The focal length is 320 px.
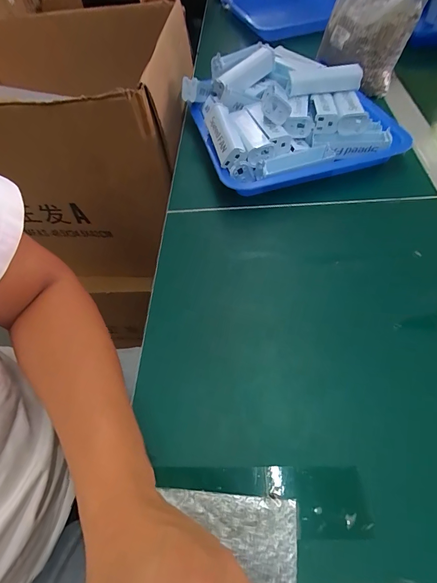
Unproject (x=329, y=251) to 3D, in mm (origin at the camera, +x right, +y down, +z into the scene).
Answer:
(131, -48, 380)

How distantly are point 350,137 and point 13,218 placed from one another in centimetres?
41.6

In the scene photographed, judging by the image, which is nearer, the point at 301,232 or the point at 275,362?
the point at 275,362

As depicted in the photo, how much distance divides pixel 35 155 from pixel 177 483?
0.509m

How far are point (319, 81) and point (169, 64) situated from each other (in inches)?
9.76

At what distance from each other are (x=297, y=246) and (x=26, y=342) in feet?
0.993

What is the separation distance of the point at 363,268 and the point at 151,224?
386mm

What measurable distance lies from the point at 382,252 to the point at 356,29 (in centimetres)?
39.0

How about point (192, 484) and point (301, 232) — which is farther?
point (301, 232)

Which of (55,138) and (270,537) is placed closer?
(270,537)

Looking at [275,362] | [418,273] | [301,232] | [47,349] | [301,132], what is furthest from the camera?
[301,132]

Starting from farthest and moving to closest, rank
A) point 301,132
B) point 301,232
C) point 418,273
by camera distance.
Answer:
point 301,132 → point 301,232 → point 418,273

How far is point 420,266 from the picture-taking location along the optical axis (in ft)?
1.163

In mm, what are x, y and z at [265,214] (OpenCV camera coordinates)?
(61, -100, 419)

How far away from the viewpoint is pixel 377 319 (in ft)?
1.058

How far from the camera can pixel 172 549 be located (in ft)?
0.572

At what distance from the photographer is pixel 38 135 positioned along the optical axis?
476 mm

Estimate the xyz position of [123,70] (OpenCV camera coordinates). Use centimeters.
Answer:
(-22.9, -52.9, 77.2)

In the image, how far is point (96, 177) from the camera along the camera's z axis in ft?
1.747

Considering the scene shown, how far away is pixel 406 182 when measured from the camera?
421mm

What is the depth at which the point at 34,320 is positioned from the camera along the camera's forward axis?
0.938 ft

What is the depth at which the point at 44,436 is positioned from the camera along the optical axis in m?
0.322

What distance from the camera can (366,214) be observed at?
403mm
